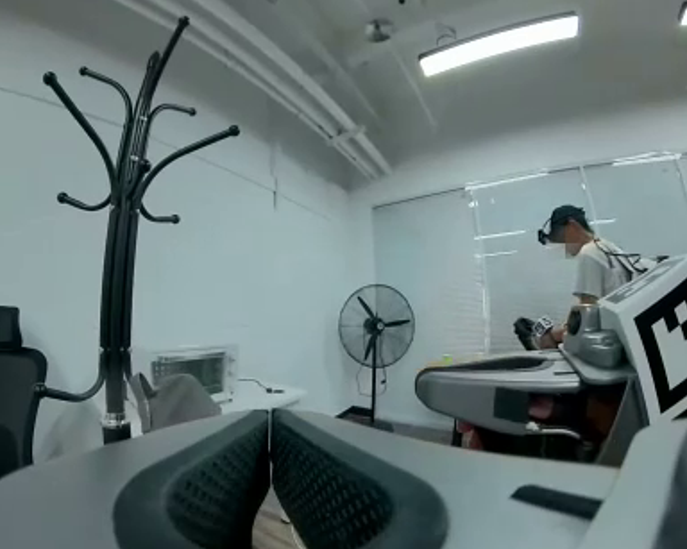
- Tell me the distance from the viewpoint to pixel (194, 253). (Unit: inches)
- 57.7 in from the camera.
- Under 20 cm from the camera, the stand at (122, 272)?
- No.
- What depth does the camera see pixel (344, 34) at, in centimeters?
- 224.1 cm, roughly.
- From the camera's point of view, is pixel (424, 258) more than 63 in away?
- Yes.
